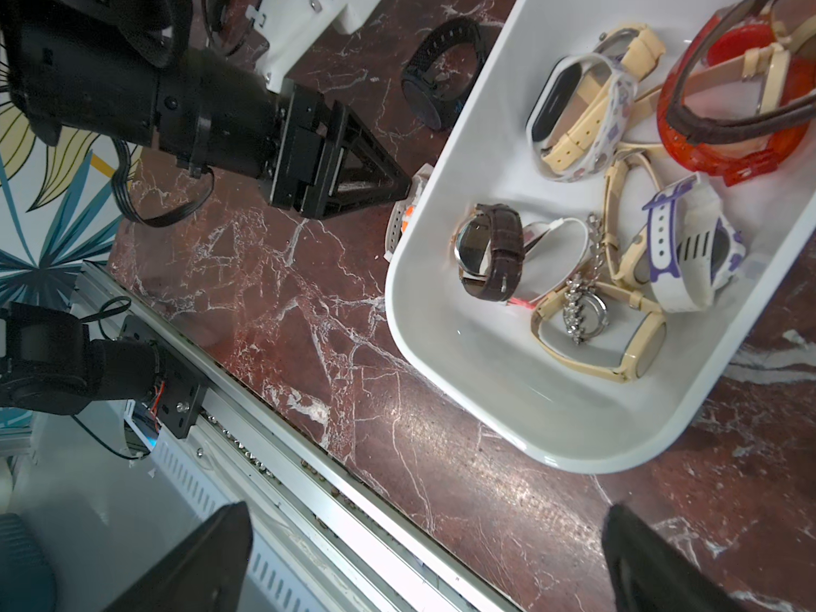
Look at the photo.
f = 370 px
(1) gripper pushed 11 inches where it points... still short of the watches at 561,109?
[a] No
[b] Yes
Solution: [a] No
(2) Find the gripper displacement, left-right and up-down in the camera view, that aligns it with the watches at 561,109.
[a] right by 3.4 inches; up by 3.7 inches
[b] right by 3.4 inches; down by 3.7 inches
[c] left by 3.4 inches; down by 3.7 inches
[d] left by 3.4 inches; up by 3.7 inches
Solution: [a] right by 3.4 inches; up by 3.7 inches
